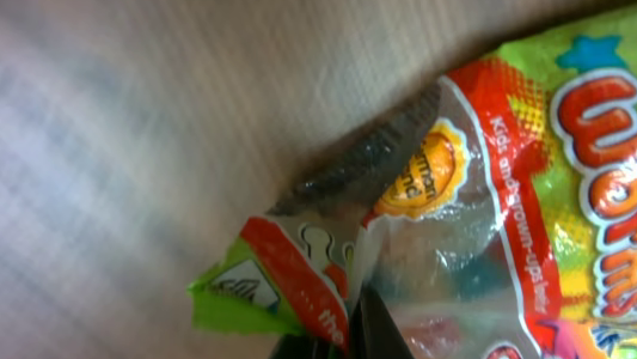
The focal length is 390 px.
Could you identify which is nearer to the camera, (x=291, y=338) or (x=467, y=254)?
(x=291, y=338)

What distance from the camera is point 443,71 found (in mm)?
103

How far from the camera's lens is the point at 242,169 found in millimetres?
107

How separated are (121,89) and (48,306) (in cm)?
6.7

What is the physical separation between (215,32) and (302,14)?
0.072 feet

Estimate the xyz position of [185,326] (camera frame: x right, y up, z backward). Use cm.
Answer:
(-4.0, -4.5, -12.2)

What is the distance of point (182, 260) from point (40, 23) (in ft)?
0.224

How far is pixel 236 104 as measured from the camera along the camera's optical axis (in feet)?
0.332

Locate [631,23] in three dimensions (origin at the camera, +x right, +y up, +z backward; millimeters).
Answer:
(75, 37, -86)

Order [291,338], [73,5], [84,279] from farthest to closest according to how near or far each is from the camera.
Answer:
[84,279] > [73,5] > [291,338]

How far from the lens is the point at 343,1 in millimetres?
95

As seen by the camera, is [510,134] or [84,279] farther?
[84,279]

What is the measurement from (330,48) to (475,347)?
0.088 metres

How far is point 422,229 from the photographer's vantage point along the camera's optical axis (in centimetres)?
9.7

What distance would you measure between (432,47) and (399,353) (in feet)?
0.250

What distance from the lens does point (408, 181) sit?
9.3 centimetres

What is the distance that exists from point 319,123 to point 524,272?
6.6cm

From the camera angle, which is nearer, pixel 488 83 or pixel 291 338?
pixel 291 338

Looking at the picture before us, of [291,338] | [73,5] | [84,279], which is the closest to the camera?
[291,338]

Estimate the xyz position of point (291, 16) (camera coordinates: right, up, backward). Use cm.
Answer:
(-0.7, 4.1, -9.5)

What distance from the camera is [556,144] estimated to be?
3.55 inches

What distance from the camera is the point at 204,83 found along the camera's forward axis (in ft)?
0.324

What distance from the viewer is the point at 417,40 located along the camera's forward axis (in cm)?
10.0
